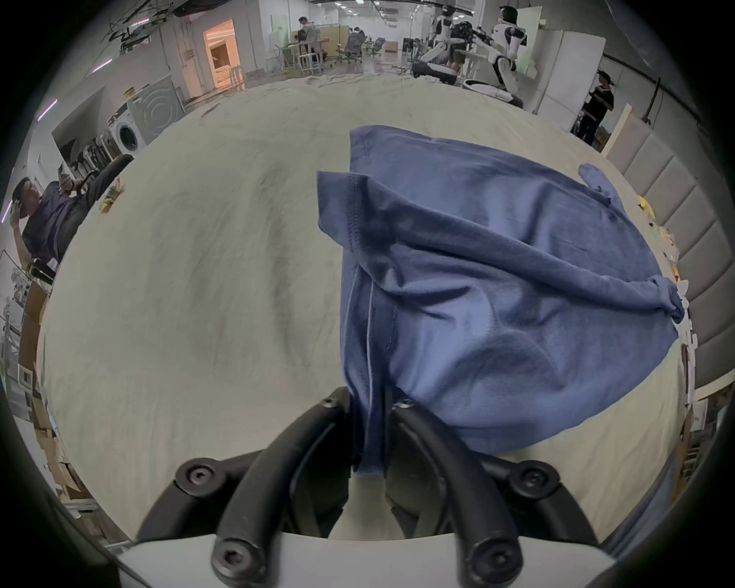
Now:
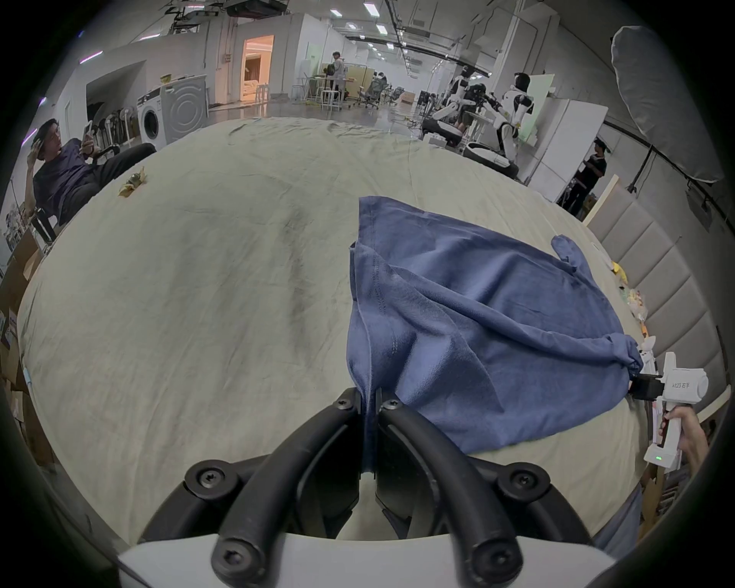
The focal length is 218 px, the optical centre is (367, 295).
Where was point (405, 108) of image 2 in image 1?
[390, 57]
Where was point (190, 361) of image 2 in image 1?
[172, 373]
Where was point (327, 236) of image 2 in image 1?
[313, 184]
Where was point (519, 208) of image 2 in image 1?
[537, 135]
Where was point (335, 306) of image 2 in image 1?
[330, 270]
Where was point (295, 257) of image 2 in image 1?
[274, 217]
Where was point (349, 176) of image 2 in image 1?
[335, 118]
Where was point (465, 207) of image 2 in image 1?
[478, 134]
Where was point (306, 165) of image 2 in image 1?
[284, 119]
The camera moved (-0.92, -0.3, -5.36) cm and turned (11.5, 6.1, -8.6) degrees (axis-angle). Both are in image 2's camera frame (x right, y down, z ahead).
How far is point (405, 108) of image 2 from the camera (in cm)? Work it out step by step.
Same point in image 1: (390, 57)
Lens distortion: too large to triangulate
Estimated depth ≈ 428.6 cm
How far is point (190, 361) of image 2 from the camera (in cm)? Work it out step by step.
Same point in image 1: (172, 373)
Lens distortion: too large to triangulate
Estimated depth ≈ 13.0 cm
